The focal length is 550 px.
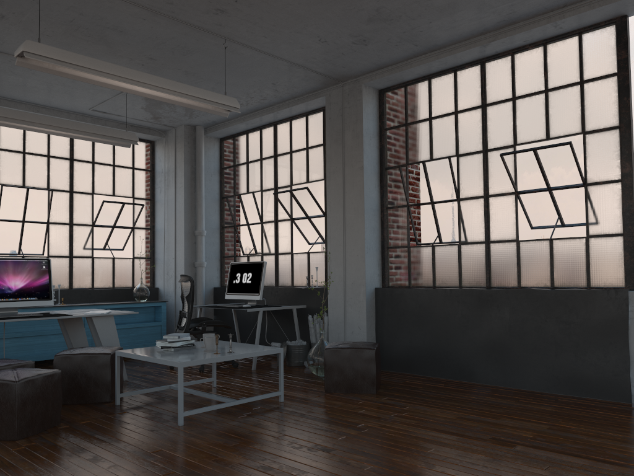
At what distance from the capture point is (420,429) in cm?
370

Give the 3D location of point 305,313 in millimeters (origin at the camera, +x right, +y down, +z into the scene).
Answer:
(-143, 758, 6871)

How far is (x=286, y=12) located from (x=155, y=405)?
3443 mm

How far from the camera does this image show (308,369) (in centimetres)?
617

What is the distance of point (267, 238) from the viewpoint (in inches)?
301

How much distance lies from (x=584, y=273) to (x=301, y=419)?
2.75 m

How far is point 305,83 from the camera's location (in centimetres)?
635

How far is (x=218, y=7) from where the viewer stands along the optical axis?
14.9 feet

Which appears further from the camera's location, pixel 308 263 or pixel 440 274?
pixel 308 263

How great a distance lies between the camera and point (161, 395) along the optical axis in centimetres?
489

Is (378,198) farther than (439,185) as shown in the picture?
Yes

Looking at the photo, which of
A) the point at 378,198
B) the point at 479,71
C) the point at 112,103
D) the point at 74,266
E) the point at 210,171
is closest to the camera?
the point at 479,71

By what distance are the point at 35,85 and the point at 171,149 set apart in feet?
7.20

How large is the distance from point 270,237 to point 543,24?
13.9ft

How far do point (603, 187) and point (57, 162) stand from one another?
664 cm

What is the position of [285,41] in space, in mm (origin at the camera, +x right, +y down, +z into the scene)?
(-296, -2002, 5202)

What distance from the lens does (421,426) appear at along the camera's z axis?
378cm

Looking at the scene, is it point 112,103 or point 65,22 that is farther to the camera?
point 112,103

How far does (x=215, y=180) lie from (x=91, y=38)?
3.43 metres

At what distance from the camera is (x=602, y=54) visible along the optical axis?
15.4ft

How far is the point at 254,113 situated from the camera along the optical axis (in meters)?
7.37

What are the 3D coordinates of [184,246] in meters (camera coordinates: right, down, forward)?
(-1.90, -0.09, 7.90)

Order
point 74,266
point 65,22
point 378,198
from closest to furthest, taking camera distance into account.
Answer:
point 65,22 → point 378,198 → point 74,266
